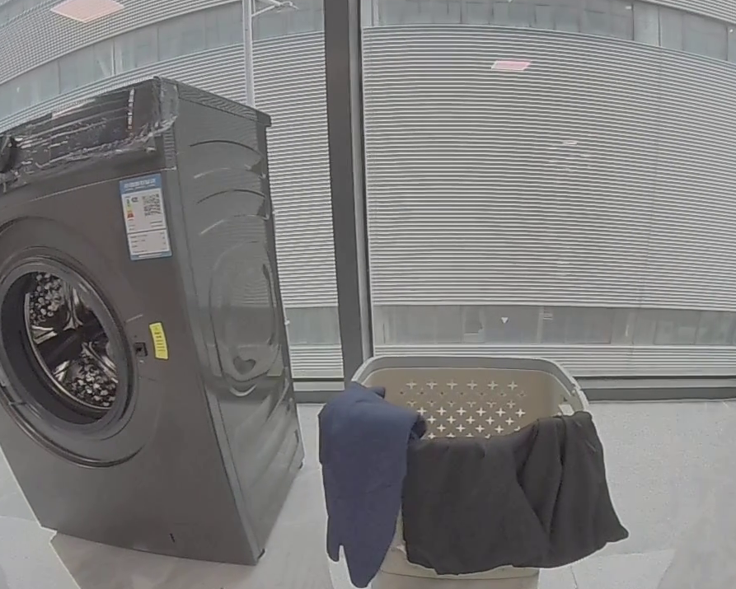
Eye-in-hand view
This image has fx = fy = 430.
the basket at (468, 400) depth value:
0.813 m.
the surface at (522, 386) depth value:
0.784 m.
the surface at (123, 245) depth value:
0.572 m.
